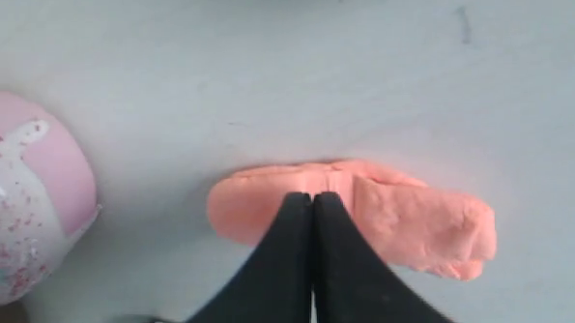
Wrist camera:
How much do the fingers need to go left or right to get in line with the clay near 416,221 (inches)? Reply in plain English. The sideways correction needed to align the end effector with the clay near 416,221 is 1.1 in to the right.
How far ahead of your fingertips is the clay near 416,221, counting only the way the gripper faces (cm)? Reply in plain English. For the fingertips to be even with the clay near 416,221, the arm must advance 0.5 cm.
